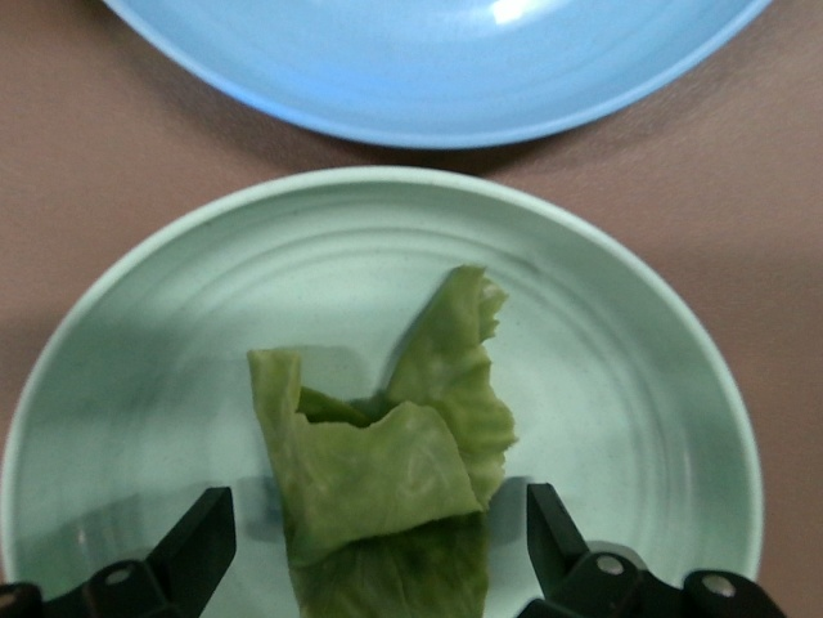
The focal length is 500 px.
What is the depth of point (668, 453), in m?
0.14
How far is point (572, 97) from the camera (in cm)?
11.4
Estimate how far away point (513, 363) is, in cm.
13.9
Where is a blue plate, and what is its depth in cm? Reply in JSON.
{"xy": [418, 74], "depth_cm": 12.4}
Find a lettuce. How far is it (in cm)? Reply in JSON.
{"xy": [387, 488], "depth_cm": 12.4}
